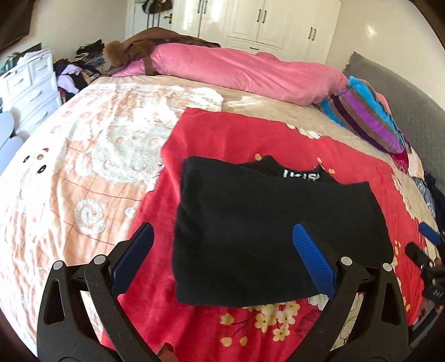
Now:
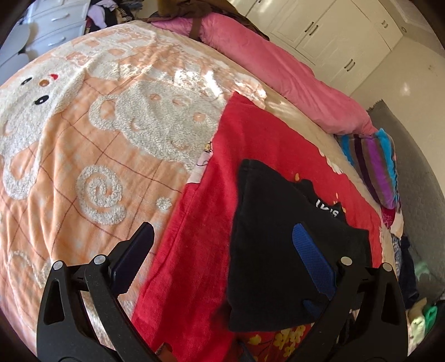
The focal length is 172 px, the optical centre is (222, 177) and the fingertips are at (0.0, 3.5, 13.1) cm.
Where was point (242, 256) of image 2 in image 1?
[183, 236]
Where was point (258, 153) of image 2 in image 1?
[204, 150]
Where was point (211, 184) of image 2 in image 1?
[161, 188]
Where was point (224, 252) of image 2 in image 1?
[173, 236]
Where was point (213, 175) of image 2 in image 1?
[163, 180]
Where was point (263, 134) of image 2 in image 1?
[211, 133]
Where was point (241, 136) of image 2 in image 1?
[184, 142]
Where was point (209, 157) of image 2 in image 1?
[161, 169]
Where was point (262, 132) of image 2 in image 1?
[210, 131]
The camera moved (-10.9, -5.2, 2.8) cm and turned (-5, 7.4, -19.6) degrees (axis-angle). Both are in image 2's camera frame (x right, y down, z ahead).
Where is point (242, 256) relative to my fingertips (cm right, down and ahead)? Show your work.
Same point in image 1: (183, 236)
Lens distortion: small
With the camera's turn undone = (183, 236) rotated by (5, -7.4, 19.6) degrees = (145, 202)
Disparity in x = 145 - 242 = -97 px
Pixels from centre = 145 - 222 = -77 px
Depth = (focal length * move right - pixels from centre * move ahead) / disparity = (172 * (-10.9) - (-77) * 2.8) / (-97) = (-1874.8 - (-215.6)) / (-97) = -1659.2 / (-97) = 17.1 cm
Right of the camera: about 2.2 cm
Down from the camera: about 8.6 cm
From the fingertips = (right, down, depth) - fingertips = (2.2, 8.6, 17.1) - (0.0, 3.5, 13.1) = (2.2, 5.1, 4.0) cm
Would the fingertips close on that exact spot? no
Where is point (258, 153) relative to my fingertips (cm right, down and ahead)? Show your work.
Same point in image 1: (204, 150)
Lens distortion: small
With the camera's turn undone = (204, 150) rotated by (5, -7.4, 19.6) degrees = (194, 125)
Disparity in x = 194 - 258 = -64 px
Pixels from centre = 194 - 222 = -28 px
Depth = (focal length * move right - pixels from centre * move ahead) / disparity = (172 * (-10.9) - (-28) * 2.8) / (-64) = (-1874.8 - (-78.4)) / (-64) = -1796.4 / (-64) = 28.1 cm
Right of the camera: about 6.0 cm
Down from the camera: about -4.1 cm
From the fingertips = (right, down, depth) - fingertips = (6.0, -4.1, 28.1) - (0.0, 3.5, 13.1) = (6.0, -7.6, 15.0) cm
Would the fingertips close on that exact spot? no
